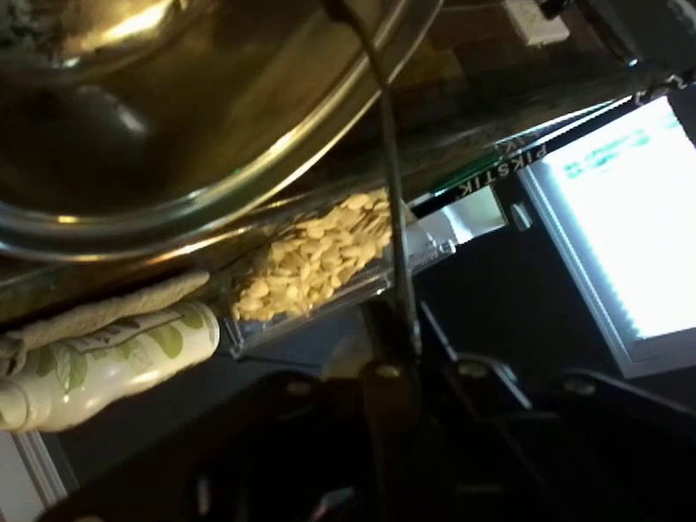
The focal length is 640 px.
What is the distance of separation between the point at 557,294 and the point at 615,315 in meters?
0.250

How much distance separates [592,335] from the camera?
2.984 m

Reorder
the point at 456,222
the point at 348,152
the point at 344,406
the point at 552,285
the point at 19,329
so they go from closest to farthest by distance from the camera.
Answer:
the point at 344,406, the point at 19,329, the point at 348,152, the point at 456,222, the point at 552,285

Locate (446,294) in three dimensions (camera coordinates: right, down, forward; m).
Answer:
(0.502, 0.174, 3.403)

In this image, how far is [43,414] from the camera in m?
0.327

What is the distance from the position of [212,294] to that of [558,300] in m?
2.754

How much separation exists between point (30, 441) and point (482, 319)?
7.327ft

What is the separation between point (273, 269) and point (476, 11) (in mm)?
441

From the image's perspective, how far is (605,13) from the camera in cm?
96.7

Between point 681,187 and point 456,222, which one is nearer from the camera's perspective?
point 456,222

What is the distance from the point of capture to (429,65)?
0.671 meters

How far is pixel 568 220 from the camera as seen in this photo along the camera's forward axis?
3.011m

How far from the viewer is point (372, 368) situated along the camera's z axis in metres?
0.130

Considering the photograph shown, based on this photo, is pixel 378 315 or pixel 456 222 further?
pixel 456 222

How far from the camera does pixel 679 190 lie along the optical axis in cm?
273.7

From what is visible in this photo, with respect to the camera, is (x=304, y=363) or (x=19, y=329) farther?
(x=304, y=363)

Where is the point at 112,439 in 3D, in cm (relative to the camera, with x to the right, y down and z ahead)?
(-76.8, 58.5, 200.5)

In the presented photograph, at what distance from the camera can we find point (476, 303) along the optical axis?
330.6cm

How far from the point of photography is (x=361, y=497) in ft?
0.309

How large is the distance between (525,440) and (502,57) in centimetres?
73.5

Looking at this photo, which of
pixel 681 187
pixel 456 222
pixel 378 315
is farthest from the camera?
pixel 681 187

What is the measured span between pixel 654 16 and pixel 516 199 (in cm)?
218.2

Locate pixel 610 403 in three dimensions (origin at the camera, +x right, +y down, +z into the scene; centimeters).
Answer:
(4.6, 2.6, 12.0)
